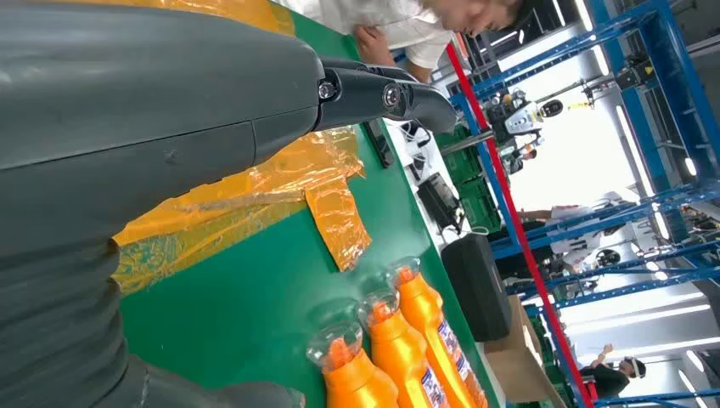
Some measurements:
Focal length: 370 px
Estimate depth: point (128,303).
26.1 cm
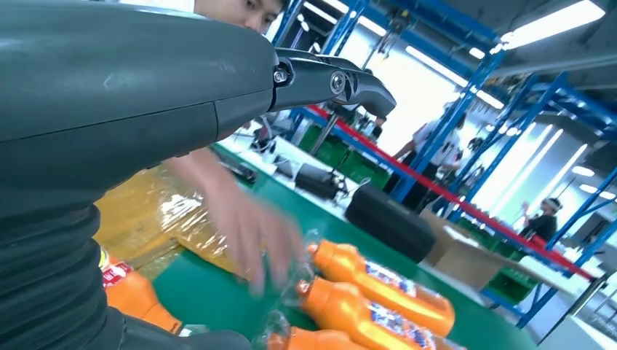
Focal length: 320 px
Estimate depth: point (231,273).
45.5 cm
